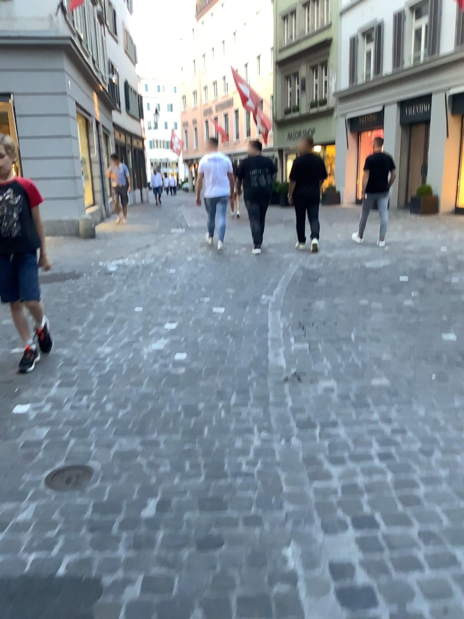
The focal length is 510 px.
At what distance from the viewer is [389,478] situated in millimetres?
2049

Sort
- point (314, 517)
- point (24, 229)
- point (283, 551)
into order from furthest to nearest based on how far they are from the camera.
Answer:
point (24, 229), point (314, 517), point (283, 551)

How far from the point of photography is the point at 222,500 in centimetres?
194

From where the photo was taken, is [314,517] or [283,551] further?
[314,517]

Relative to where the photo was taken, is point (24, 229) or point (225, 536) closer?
point (225, 536)

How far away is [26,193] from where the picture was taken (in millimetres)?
3135

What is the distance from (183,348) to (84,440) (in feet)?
4.60

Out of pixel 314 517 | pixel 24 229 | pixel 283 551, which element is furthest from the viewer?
pixel 24 229

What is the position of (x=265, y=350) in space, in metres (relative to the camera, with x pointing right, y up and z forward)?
(0.25, -0.34, 3.68)

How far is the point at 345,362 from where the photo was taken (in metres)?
3.36

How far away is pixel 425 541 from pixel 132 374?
77.8 inches

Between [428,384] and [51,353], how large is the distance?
8.09ft

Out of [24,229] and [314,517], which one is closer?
[314,517]

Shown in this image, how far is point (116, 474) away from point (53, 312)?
9.32 feet

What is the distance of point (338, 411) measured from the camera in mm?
2672

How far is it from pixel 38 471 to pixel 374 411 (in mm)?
1628

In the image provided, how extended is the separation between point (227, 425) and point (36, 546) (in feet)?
3.53

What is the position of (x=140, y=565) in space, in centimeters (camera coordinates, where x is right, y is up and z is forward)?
(-28, -82, 161)

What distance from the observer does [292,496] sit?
1.97m

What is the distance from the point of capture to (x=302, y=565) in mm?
1612

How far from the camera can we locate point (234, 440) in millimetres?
2395

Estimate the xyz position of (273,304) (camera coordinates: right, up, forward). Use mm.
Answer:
(405, -19, 4934)

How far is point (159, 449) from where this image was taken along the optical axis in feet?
7.53
